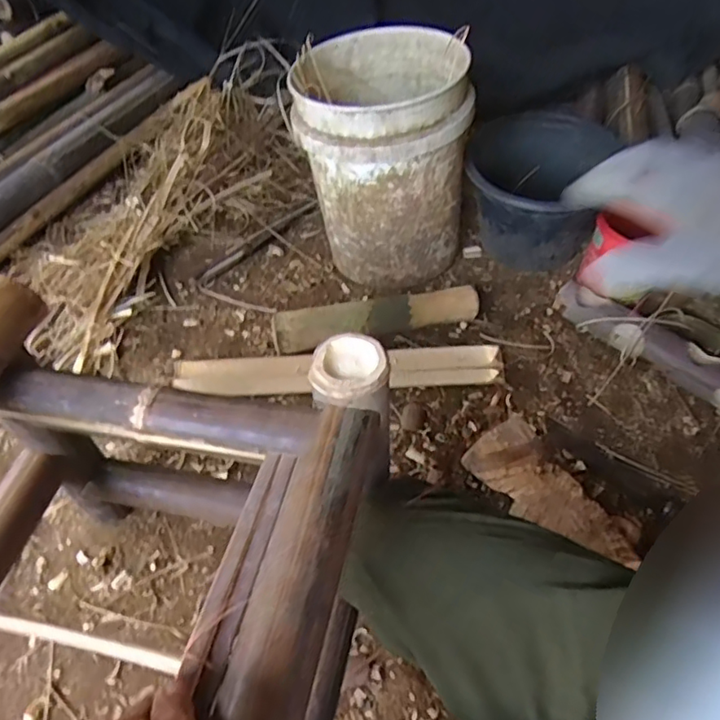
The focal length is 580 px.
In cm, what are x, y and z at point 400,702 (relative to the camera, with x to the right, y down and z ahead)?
(4.8, 41.1, 69.3)

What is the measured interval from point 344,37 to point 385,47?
7.7cm

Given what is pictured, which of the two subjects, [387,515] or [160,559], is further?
[160,559]

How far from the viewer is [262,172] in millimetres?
1271

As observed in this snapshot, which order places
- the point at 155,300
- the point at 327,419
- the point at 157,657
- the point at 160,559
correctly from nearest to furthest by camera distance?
1. the point at 157,657
2. the point at 327,419
3. the point at 160,559
4. the point at 155,300

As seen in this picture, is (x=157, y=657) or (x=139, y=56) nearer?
(x=157, y=657)

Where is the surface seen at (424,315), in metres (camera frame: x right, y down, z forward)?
(0.113, -0.077, 1.003)

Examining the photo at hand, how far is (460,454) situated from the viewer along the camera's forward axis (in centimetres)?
88.1

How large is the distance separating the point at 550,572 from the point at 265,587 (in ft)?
0.784

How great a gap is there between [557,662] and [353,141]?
28.51 inches

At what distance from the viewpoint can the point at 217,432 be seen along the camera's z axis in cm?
49.6

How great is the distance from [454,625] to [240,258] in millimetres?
894

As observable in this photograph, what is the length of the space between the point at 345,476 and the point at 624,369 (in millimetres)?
689

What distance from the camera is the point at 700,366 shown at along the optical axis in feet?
2.980

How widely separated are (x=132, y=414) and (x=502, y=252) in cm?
80.3

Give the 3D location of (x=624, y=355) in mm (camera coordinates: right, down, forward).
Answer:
(451, -8, 983)

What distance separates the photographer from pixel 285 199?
1316mm

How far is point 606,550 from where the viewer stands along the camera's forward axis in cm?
75.4

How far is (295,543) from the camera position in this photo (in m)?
0.418

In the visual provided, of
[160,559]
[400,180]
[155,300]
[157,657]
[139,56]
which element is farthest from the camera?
[139,56]

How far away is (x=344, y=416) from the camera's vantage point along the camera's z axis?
48.4cm

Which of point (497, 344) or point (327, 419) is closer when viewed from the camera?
point (327, 419)

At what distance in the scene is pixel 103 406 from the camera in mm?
509
